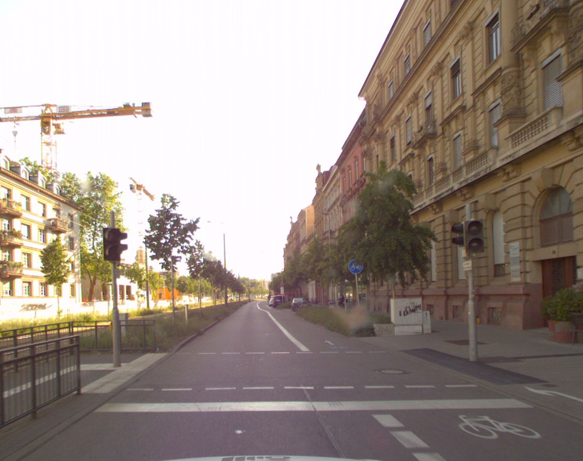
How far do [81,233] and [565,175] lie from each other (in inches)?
2455

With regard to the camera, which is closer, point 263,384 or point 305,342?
point 263,384

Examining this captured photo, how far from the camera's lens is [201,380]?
7.72 metres

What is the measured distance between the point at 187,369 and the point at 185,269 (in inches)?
806

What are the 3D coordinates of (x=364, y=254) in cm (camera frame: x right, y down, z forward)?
(296, 107, 1831)

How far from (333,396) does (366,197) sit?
13.2m

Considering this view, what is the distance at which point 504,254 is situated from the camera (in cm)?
1893

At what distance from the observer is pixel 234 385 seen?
723 cm

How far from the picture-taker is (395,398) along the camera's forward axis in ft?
20.8

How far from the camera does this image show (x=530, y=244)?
16676 millimetres

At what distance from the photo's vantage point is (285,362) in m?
10.0

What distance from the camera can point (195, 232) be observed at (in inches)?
765

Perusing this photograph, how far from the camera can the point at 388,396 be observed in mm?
6402

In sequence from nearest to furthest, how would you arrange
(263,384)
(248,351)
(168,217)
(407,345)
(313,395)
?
1. (313,395)
2. (263,384)
3. (248,351)
4. (407,345)
5. (168,217)

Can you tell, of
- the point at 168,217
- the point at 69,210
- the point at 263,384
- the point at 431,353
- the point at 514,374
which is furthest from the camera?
the point at 69,210

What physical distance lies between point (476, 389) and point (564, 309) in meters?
6.81

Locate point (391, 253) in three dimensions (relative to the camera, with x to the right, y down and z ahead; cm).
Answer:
(399, 99, 1803)

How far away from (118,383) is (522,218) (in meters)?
15.5

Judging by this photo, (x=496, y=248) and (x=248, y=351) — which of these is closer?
(x=248, y=351)

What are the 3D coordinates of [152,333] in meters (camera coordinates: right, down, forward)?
(-4.69, 3.34, 13.44)

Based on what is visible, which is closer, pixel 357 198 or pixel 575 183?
pixel 575 183

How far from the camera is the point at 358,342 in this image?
1488cm

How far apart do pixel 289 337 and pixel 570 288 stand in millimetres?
9424
